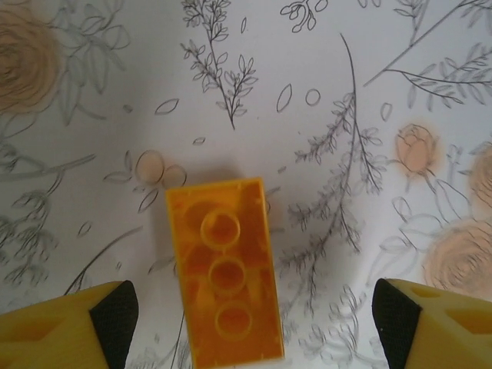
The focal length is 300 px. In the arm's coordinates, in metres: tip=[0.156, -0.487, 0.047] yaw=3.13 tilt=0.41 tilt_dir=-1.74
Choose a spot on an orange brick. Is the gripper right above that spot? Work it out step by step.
Orange brick: pixel (224, 272)
Going straight down, the gripper lands at: (252, 284)
Offset right in the image ≈ -0.009 m
Offset up in the image ≈ 0.004 m
Image right, in the arm's axes = (cos(yaw), sin(yaw)) = (cos(3.13), sin(3.13)) = (-1.000, 0.012)
Image up, in the arm's axes = (-sin(yaw), cos(yaw)) = (-0.012, -1.000)
Move = offset right × image right + offset up × image up = -0.009 × (-1.000, 0.012) + 0.004 × (-0.012, -1.000) = (0.009, -0.004) m
Target = tip + move = (0.156, -0.487) + (0.009, -0.004) = (0.165, -0.491) m
Length of the move = √(0.009² + (-0.004)²) = 0.010 m
Lined up (within 0.02 m)? 0.010 < 0.02, so yes
